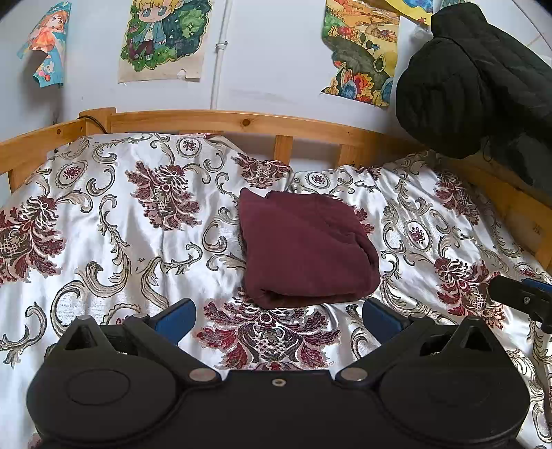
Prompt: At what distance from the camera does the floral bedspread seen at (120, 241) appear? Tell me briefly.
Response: I'd say 32.9 centimetres.

